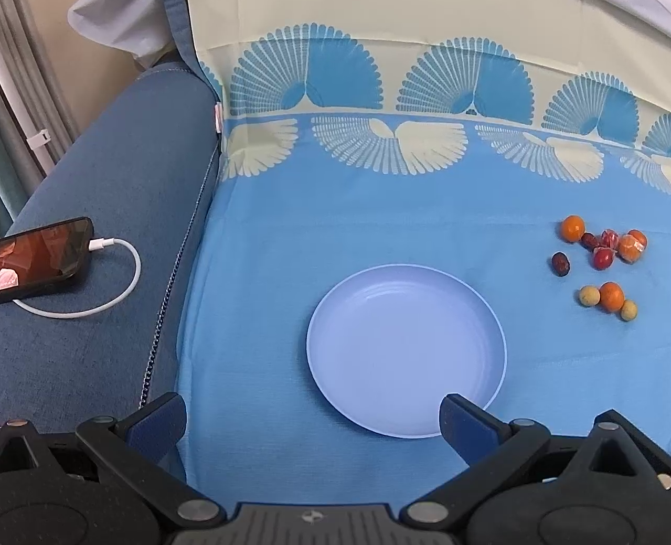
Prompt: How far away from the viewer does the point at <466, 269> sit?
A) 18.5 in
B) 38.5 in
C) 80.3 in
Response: A

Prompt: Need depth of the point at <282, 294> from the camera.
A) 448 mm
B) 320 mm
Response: A

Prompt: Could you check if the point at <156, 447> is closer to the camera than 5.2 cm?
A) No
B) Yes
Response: A

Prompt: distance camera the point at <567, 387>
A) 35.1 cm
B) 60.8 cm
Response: A

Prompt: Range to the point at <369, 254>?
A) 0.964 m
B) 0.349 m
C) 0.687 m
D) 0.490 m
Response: D

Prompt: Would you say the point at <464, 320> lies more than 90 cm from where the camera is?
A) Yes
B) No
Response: B

